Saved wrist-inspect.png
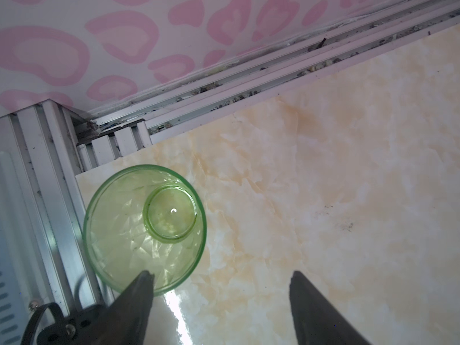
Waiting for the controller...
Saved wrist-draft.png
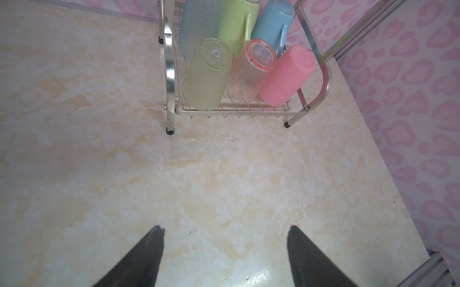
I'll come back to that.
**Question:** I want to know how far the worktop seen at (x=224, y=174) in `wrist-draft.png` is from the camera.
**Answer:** 33.8 cm

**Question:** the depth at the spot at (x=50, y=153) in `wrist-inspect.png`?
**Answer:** 21.1 cm

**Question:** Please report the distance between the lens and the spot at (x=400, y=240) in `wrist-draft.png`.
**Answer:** 45.0 cm

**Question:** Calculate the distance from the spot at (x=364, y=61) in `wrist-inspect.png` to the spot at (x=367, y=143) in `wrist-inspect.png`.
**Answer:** 9.8 cm

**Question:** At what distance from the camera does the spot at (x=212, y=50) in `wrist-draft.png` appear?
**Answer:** 23.9 cm

